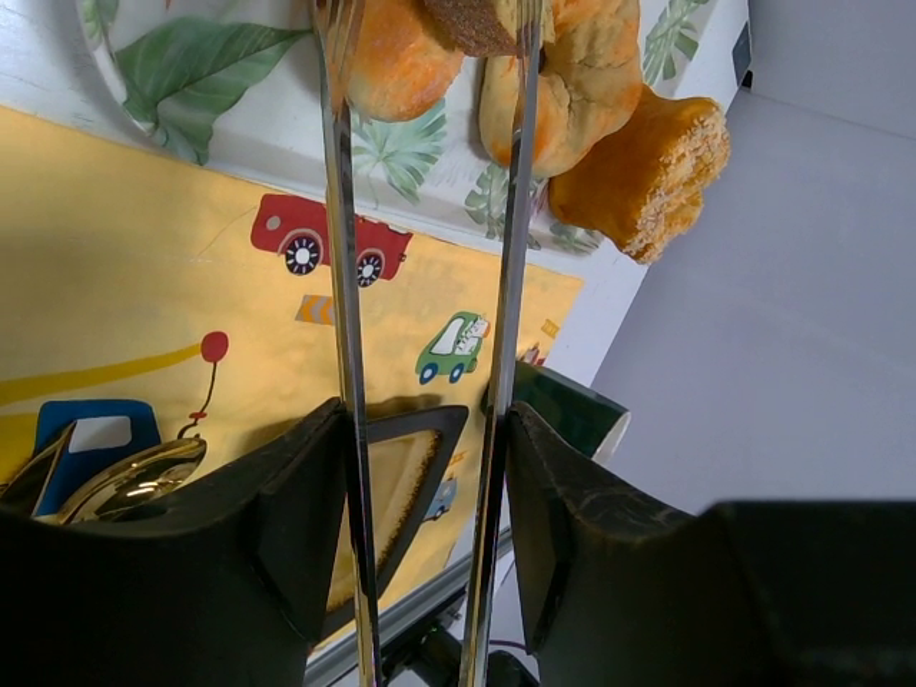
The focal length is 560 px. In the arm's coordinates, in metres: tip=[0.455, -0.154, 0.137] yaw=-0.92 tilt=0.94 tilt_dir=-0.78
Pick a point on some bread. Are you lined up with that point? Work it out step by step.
Bread: pixel (634, 189)
Going straight down, the gripper lands at: (176, 262)
Offset right in the picture ~ 0.255 m
Offset up in the picture ~ -0.058 m (as if seen from straight overhead; perspective puts the point's pixel above the landing spot)
Picture right, in the arm's axes = (cos(yaw), sin(yaw)) = (cos(-0.92), sin(-0.92)) = (0.606, -0.796)
Picture up, in the arm's axes = (-sin(yaw), cos(yaw)) = (0.796, 0.606)
Move = offset right * picture right + offset up * picture up = 0.255 * (0.606, -0.796) + (-0.058) * (0.796, 0.606) = (0.108, -0.238) m
Goal = tip + move = (0.455, -0.154) + (0.108, -0.238) = (0.563, -0.392) m
Distance to move = sqrt(0.108**2 + (-0.238)**2) = 0.261 m
Lined up (within 0.02 m)? 0.261 >= 0.02, so no
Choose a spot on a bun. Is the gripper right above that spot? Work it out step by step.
Bun: pixel (590, 86)
Going straight down, the gripper lands at: (176, 262)
Offset right in the picture ~ 0.213 m
Offset up in the picture ~ 0.011 m
Picture right, in the arm's axes = (cos(yaw), sin(yaw)) = (cos(-0.92), sin(-0.92)) = (0.606, -0.796)
Picture up, in the arm's axes = (-sin(yaw), cos(yaw)) = (0.796, 0.606)
Move = offset right * picture right + offset up * picture up = 0.213 * (0.606, -0.796) + 0.011 * (0.796, 0.606) = (0.138, -0.163) m
Goal = tip + move = (0.455, -0.154) + (0.138, -0.163) = (0.593, -0.317) m
Distance to move = sqrt(0.138**2 + (-0.163)**2) = 0.214 m
Lined up (within 0.02 m)? 0.214 >= 0.02, so no
